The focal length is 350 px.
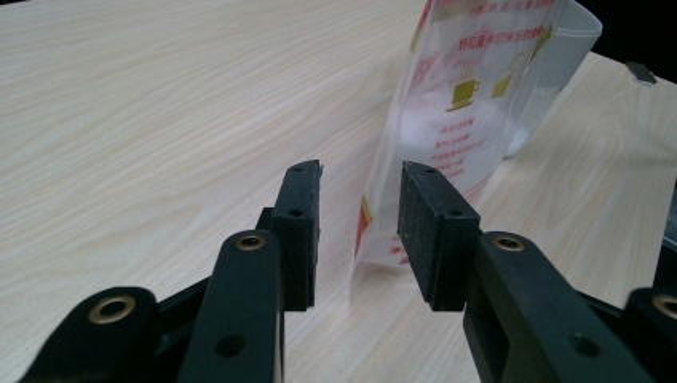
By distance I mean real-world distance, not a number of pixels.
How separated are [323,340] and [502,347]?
0.119 meters

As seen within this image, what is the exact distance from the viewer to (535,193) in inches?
10.16

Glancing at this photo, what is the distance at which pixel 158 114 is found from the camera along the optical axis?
0.270 meters

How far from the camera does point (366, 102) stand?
0.312 meters

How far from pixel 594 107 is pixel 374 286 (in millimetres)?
322

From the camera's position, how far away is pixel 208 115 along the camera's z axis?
0.274 metres

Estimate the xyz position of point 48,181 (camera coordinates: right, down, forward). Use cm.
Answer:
(-18.1, -0.7, 21.5)

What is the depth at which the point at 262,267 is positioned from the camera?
0.219ft

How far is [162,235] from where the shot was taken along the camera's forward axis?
0.654 ft

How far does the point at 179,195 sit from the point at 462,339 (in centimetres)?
18.6

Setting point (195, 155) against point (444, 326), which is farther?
point (195, 155)

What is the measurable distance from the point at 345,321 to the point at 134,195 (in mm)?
151

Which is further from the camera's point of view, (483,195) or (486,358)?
(483,195)

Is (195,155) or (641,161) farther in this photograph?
(641,161)

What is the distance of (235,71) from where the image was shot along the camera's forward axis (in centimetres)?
32.2

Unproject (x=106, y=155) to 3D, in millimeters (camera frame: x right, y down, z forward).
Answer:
(-159, -25, 235)

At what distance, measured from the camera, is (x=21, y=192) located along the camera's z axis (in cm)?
20.7
